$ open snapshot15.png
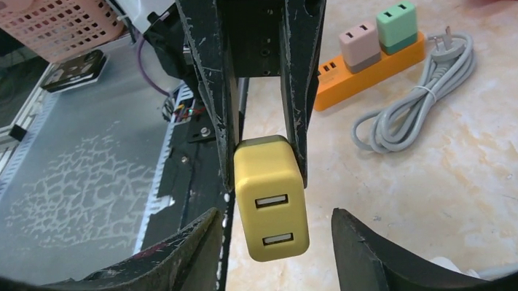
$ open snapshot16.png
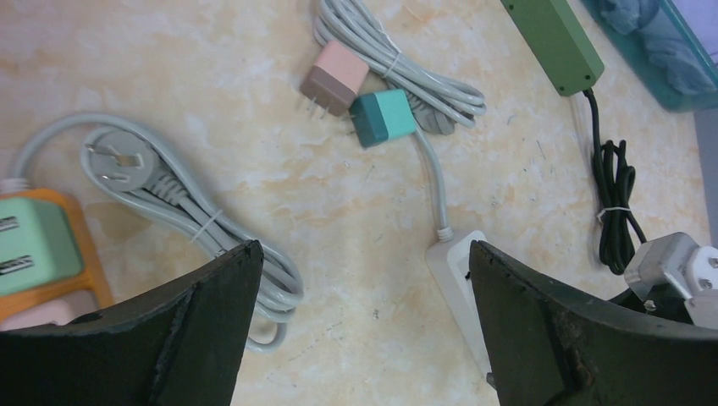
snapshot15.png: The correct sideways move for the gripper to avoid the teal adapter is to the left.
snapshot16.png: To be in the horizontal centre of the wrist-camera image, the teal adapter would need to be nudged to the right.
